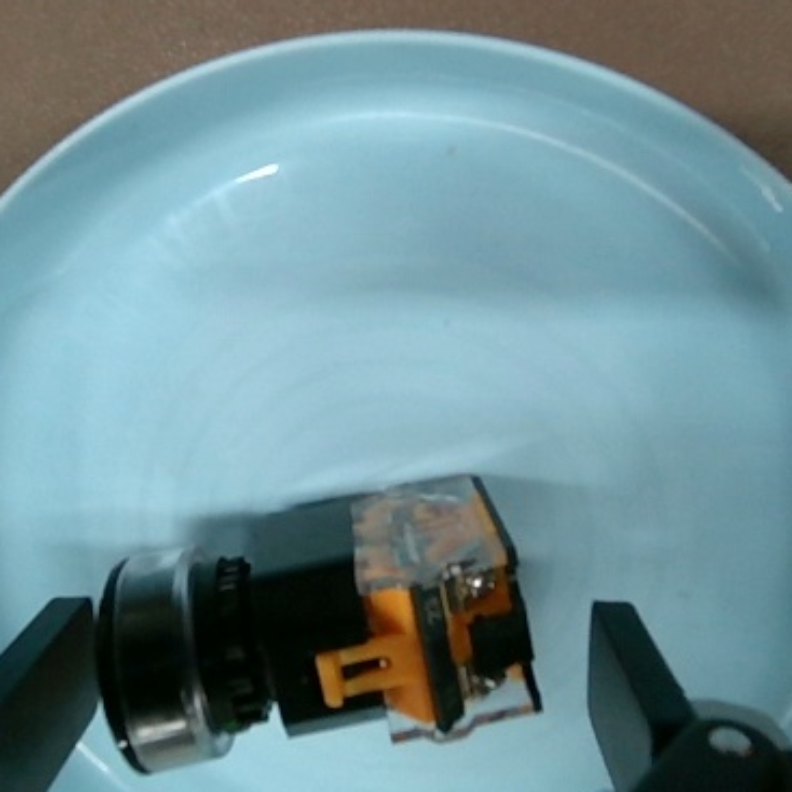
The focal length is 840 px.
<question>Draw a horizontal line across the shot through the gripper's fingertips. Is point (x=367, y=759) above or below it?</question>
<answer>below</answer>
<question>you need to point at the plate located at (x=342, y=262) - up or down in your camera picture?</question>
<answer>up</answer>
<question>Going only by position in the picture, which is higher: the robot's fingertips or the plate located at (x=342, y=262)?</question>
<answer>the plate located at (x=342, y=262)</answer>
